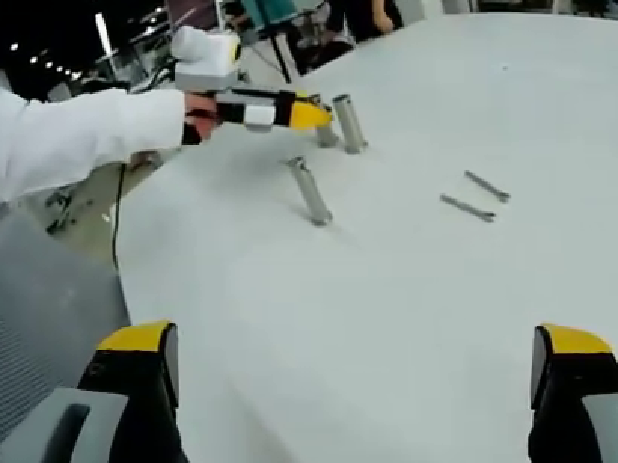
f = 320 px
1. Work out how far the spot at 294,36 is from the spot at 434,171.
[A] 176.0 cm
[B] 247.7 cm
B
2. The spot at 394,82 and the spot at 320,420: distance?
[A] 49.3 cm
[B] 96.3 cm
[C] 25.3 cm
A
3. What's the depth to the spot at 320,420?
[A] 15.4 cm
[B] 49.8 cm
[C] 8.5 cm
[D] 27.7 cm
A
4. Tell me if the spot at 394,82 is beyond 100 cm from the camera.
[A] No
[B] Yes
A
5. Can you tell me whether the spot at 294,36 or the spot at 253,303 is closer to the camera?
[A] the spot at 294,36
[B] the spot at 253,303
B
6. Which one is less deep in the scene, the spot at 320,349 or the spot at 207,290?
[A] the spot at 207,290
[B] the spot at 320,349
B
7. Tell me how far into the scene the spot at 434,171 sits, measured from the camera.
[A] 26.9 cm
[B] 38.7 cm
A
